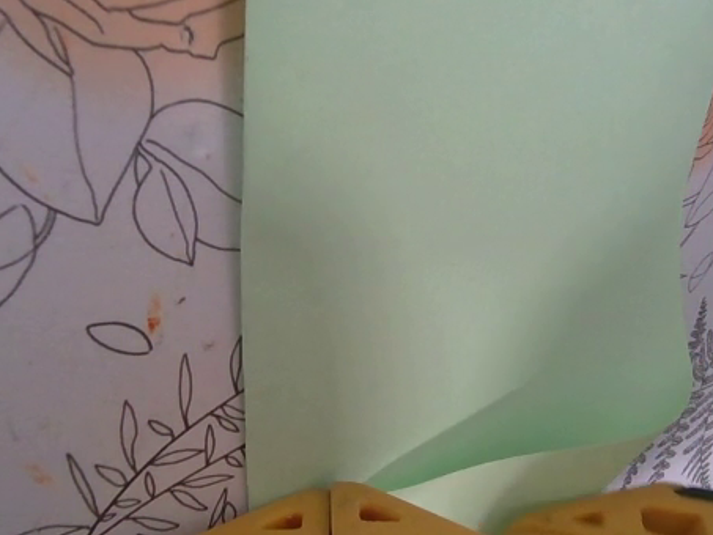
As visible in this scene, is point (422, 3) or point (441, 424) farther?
point (441, 424)

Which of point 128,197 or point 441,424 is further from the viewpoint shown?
point 441,424

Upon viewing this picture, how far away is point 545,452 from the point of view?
11.8cm

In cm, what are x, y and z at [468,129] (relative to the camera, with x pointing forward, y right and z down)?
(8.4, 1.5, -1.8)

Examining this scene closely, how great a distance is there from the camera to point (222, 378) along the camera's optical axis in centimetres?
7.3

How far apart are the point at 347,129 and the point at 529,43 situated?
0.032m

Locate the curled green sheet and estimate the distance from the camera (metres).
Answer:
[449,192], 0.086 metres

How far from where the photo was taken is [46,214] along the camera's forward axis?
0.180 ft

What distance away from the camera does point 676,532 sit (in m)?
0.114

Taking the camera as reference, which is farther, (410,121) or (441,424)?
(441,424)

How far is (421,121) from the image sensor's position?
0.078 metres

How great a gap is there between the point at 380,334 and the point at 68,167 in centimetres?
4.7

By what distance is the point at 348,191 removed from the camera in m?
0.075

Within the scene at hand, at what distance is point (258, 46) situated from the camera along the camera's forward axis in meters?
0.062

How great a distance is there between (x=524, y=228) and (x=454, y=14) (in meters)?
0.036

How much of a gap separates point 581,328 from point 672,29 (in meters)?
0.053

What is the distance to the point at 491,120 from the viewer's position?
0.283 ft

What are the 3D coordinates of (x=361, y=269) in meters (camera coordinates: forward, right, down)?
(0.080, 0.001, 0.000)
